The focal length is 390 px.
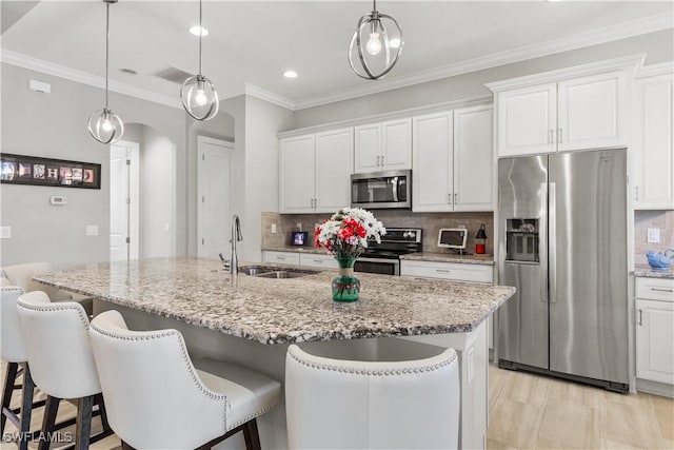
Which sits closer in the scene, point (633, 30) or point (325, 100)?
point (633, 30)

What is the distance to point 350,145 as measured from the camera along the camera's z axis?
177 inches

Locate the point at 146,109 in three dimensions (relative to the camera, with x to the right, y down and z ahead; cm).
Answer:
(-237, -144, 483)

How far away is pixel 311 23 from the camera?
3.18 metres

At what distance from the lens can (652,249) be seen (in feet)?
10.4

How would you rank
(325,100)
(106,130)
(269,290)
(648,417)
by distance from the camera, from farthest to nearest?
(325,100) > (106,130) > (648,417) > (269,290)

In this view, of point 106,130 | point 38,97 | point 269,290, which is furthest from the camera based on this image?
point 38,97

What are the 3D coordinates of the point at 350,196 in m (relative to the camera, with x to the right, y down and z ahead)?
(0.15, -0.33, 4.50)

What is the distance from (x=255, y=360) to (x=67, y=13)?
10.2ft

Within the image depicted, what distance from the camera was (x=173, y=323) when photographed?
78.7 inches

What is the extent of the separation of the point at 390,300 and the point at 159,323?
1286 millimetres

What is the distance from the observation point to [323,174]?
4691 millimetres

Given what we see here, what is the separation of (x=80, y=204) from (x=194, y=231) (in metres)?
1.40

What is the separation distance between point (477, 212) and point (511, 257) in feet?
2.57

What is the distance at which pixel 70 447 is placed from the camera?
1.97m

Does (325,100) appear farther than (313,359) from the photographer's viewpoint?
Yes

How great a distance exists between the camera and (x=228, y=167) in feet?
19.7

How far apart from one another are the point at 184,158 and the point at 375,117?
269 cm

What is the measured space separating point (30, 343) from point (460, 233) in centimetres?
347

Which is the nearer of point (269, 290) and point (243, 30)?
point (269, 290)

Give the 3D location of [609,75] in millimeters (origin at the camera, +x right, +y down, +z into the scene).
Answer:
(2026, -1113, 2887)

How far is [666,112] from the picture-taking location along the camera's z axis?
298 centimetres

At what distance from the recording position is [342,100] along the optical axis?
490 cm
